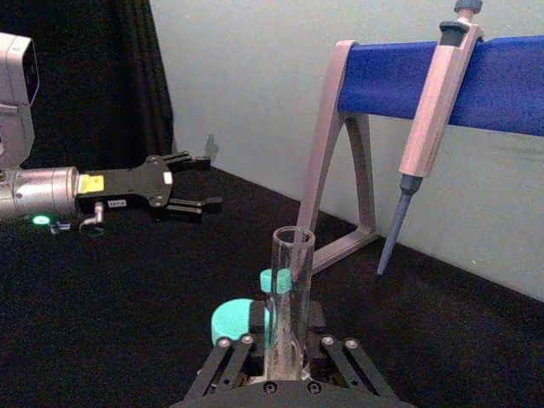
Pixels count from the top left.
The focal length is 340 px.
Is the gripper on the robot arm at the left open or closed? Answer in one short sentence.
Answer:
It is open, with its fingers spread apart.
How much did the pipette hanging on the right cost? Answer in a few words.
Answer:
Can't tell from the photo.
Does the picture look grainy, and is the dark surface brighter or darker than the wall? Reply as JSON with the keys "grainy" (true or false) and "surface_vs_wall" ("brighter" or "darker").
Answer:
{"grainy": true, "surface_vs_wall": "darker"}
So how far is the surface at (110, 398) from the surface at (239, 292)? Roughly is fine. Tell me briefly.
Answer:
Looks like 7 in.
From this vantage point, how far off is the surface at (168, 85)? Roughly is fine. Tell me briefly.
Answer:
Around 36 in.
